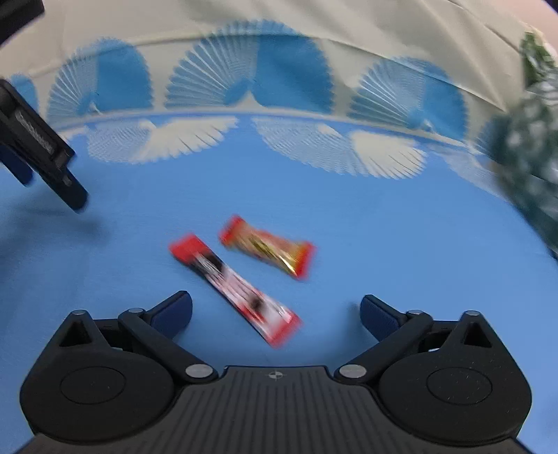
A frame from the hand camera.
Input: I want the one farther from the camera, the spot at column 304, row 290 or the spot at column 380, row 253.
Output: the spot at column 380, row 253
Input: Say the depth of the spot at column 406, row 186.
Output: 272 mm
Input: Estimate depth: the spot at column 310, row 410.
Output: 44 mm
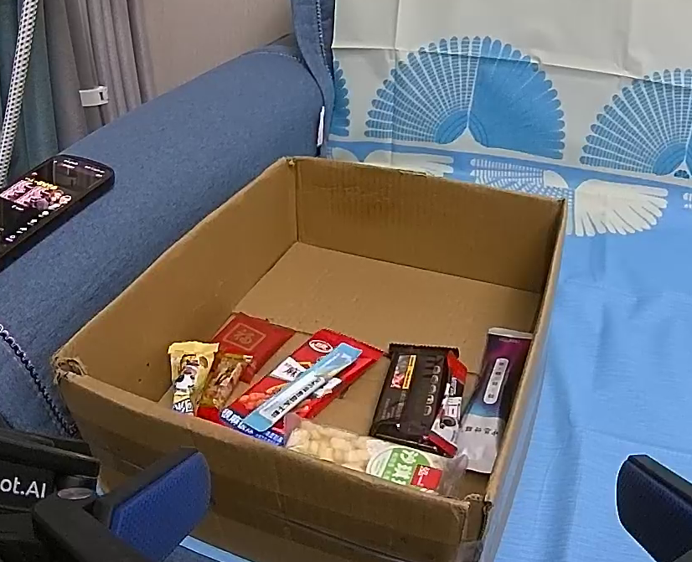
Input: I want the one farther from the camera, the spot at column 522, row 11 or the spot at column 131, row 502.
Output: the spot at column 522, row 11
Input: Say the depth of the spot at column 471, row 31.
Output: 769 mm
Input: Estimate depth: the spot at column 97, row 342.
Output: 403 mm
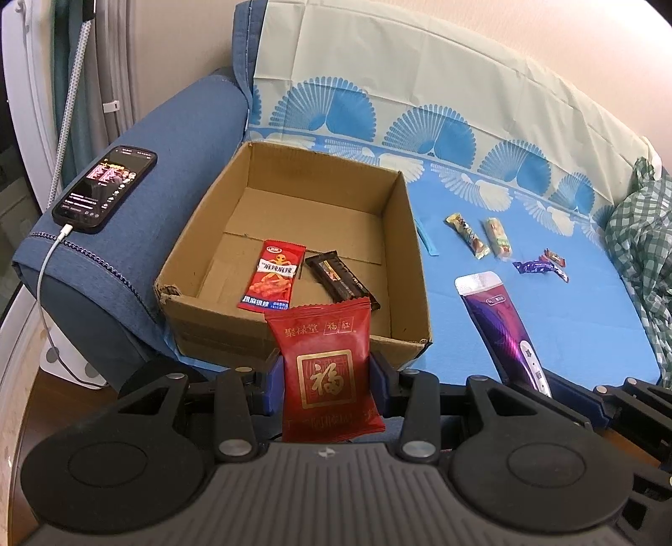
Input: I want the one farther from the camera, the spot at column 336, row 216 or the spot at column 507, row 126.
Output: the spot at column 507, row 126
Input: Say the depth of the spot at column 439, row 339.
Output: 453 mm
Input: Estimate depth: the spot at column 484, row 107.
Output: 676 mm
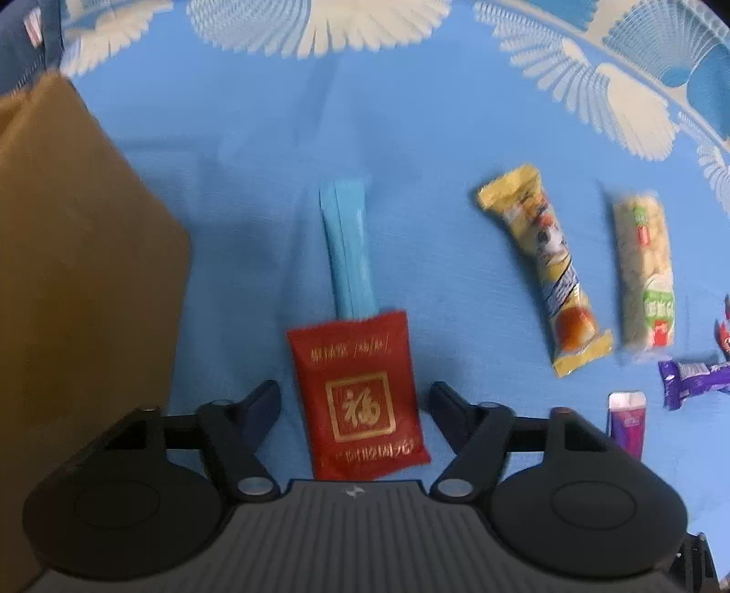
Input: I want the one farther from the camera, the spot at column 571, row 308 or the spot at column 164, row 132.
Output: the spot at column 164, row 132
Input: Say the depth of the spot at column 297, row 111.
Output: 193 mm
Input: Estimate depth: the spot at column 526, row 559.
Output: 37 mm
